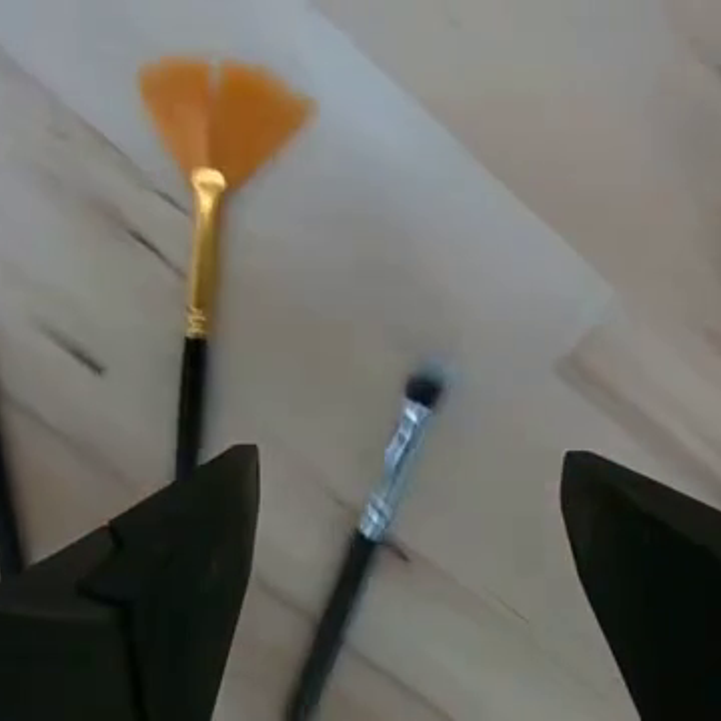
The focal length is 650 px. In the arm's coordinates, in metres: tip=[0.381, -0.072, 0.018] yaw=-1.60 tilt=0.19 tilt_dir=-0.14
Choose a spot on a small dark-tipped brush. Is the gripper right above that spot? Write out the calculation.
Small dark-tipped brush: at (389, 477)
Where the gripper would land: (401, 427)
Gap right in the image ≈ -0.002 m
Gap up in the image ≈ -0.012 m
Image right, in the arm's axes = (cos(yaw), sin(yaw)) = (cos(-1.60), sin(-1.60)) = (-0.029, -1.000)
Image up, in the arm's axes = (-sin(yaw), cos(yaw)) = (1.000, -0.029)
Move = gap right × image right + gap up × image up = -0.002 × (-0.029, -1.000) + (-0.012) × (1.000, -0.029) = (-0.012, 0.002) m
New position = tip + move = (0.381, -0.072) + (-0.012, 0.002) = (0.369, -0.070) m
Distance to move = √((-0.012)² + 0.002²) = 0.012 m
Lined up (within 0.02 m)? 0.012 < 0.02, so yes
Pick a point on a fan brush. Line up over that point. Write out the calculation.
Fan brush: at (213, 139)
Where the gripper would land: (401, 427)
Gap right in the image ≈ -0.037 m
Gap up in the image ≈ 0.058 m
Image right, in the arm's axes = (cos(yaw), sin(yaw)) = (cos(-1.60), sin(-1.60)) = (-0.029, -1.000)
Image up, in the arm's axes = (-sin(yaw), cos(yaw)) = (1.000, -0.029)
Move = gap right × image right + gap up × image up = -0.037 × (-0.029, -1.000) + 0.058 × (1.000, -0.029) = (0.059, 0.035) m
New position = tip + move = (0.381, -0.072) + (0.059, 0.035) = (0.440, -0.037) m
Distance to move = √(0.059² + 0.035²) = 0.069 m
Already lined up (within 0.02 m)? 0.069 ≥ 0.02, so no
